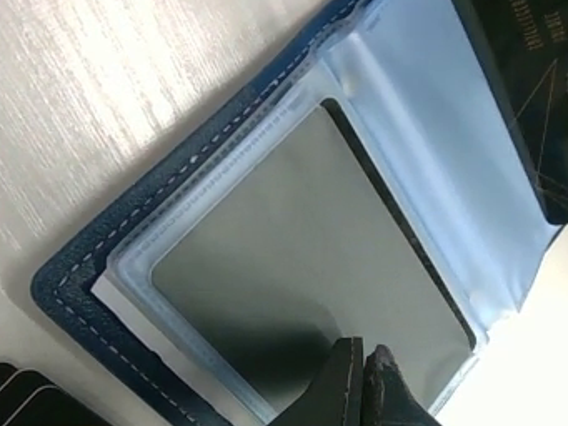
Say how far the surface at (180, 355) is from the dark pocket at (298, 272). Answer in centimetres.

3.2 cm

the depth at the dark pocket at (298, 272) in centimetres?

14.7 cm

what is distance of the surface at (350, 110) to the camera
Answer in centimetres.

15.2 cm

